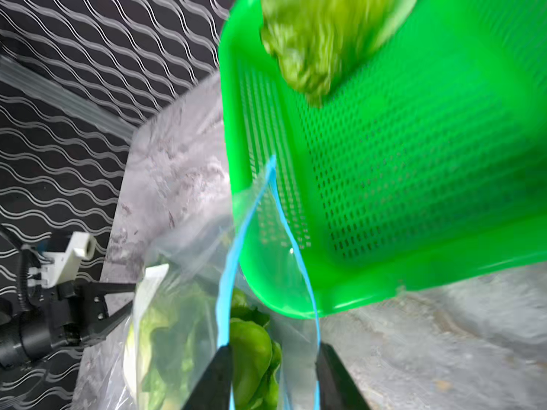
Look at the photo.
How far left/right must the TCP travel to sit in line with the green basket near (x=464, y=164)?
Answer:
right by 15.4 centimetres
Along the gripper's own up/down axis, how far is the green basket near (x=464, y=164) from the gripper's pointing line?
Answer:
up by 3.3 centimetres
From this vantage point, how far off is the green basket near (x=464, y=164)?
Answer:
20.8 centimetres
